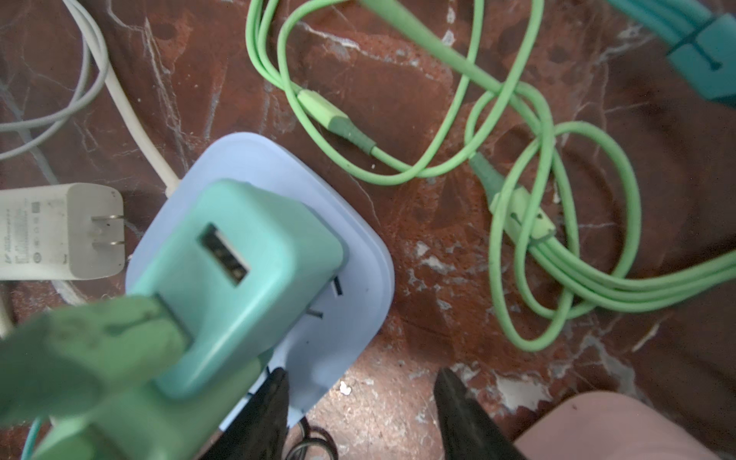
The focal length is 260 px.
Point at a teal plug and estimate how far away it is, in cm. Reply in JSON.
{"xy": [251, 256], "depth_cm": 4.9}
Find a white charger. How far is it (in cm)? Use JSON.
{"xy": [62, 229], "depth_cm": 12.6}
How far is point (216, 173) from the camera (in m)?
0.105
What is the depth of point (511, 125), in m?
0.112
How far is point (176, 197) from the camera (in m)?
0.109
